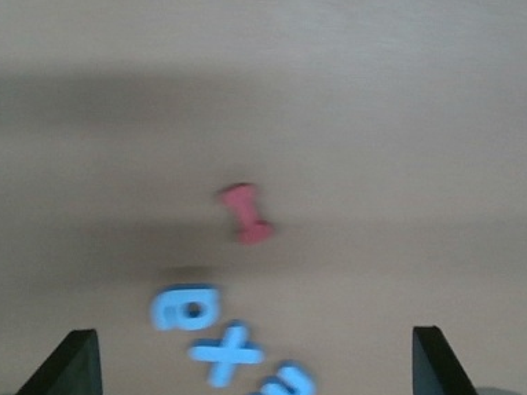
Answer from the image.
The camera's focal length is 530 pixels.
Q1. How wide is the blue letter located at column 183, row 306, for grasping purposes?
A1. 2.5 centimeters

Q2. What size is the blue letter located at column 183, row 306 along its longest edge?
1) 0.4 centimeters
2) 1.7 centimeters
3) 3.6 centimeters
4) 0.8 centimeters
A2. 3)

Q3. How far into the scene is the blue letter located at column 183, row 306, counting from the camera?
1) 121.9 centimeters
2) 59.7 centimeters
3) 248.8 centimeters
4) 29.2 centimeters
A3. 4)

